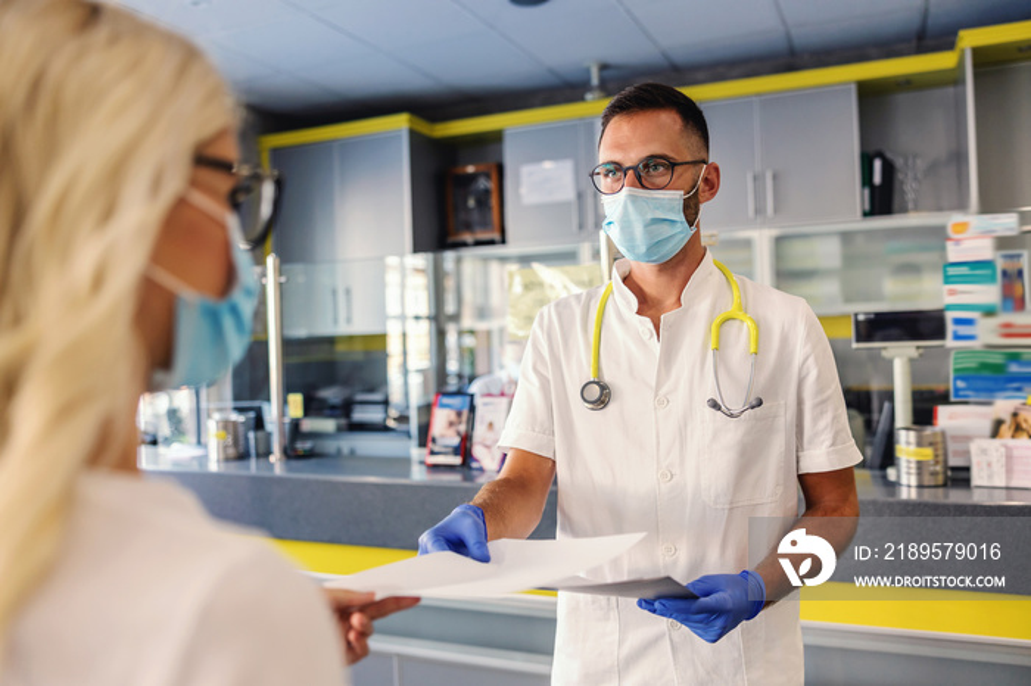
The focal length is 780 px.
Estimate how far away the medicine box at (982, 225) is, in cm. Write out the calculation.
Edges: (946, 227), (1019, 223)
Physical size ≈ 21.9 cm
Apparent size = sqrt((1019 - 946)^2 + (227 - 223)^2) = 73 px
Distance from the camera = focal length * physical size / apparent size = 780 * 21.9 / 73 = 234.0 cm
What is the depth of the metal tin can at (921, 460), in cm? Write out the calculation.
Edges: (920, 426), (920, 487)
Physical size ≈ 17.6 cm
Apparent size = 487 - 426 = 61 px
Distance from the camera = focal length * physical size / apparent size = 780 * 17.6 / 61 = 225.0 cm
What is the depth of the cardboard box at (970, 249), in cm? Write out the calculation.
Edges: (946, 250), (994, 248)
Physical size ≈ 14.6 cm
Apparent size = sqrt((994 - 946)^2 + (250 - 248)^2) = 48 px
Distance from the camera = focal length * physical size / apparent size = 780 * 14.6 / 48 = 237.2 cm
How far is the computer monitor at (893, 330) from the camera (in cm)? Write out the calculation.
Edges: (851, 331), (946, 327)
Physical size ≈ 29.6 cm
Apparent size = sqrt((946 - 851)^2 + (331 - 327)^2) = 95 px
Distance from the camera = focal length * physical size / apparent size = 780 * 29.6 / 95 = 243.0 cm
